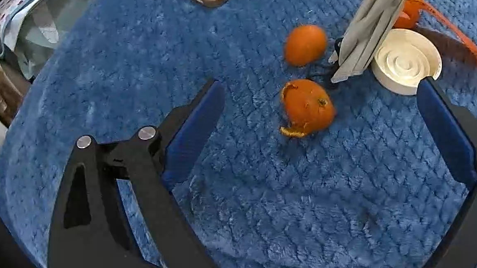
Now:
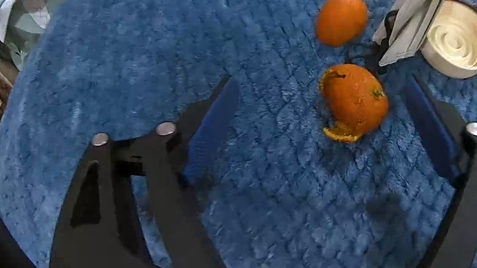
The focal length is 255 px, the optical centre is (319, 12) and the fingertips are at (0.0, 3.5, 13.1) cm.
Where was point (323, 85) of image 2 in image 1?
[283, 95]
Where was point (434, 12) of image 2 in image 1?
[378, 38]
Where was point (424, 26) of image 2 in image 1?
[368, 51]
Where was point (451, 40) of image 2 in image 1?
[403, 62]
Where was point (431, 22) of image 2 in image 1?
[377, 47]
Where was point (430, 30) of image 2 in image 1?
[381, 53]
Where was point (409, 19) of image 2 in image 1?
[355, 45]
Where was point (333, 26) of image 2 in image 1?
[297, 50]
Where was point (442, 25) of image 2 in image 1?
[394, 49]
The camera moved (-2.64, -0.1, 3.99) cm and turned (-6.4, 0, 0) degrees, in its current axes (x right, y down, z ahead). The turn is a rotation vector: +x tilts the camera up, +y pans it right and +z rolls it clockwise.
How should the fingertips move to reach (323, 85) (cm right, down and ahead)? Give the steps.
Same point in image 1: (283, 95)
Lens distortion: small
Without the rotation = (283, 95) rotated by (6.4, 0, 0) degrees = (284, 64)
Disparity in x = 284 - 323 = -39 px
Pixels from centre = 284 - 319 = -35 px
Depth = (focal length * move right - pixels from centre * move ahead) / disparity = (255 * (-2.64) - (-35) * 3.99) / (-39) = (-673.2 - (-139.65)) / (-39) = -533.55 / (-39) = 13.7 cm
Right of the camera = (x - centre x) * depth / focal length = (323 - 319) * 13.7 / 255 = 0.2 cm
Down from the camera = (y - centre y) * depth / focal length = (85 - 12) * 13.7 / 255 = 3.9 cm
Offset = (right, down, depth) - fingertips = (0.2, 3.9, 13.7) - (0.0, 3.5, 13.1) = (0.2, 0.4, 0.6) cm
Between the fingers? yes
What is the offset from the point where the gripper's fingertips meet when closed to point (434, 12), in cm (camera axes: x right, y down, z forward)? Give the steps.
Same point in image 1: (378, 38)
Lens distortion: too large to triangulate
Estimated depth ≈ 14.3 cm
Right of the camera ≈ 6.9 cm
Down from the camera ≈ 0.0 cm
Offset = (right, down, depth) - fingertips = (6.9, 0.0, 14.3) - (0.0, 3.5, 13.1) = (6.9, -3.5, 1.2) cm
Between the fingers? no
